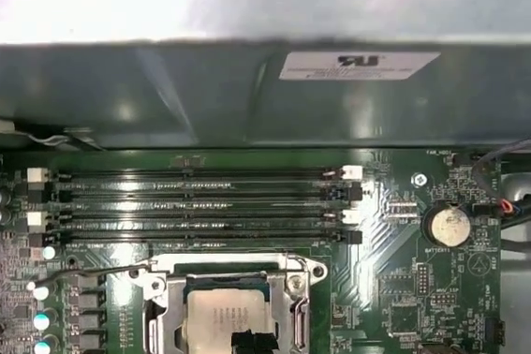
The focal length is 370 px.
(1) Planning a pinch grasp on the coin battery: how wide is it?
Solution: 0.023 m
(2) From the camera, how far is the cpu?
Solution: 0.185 m
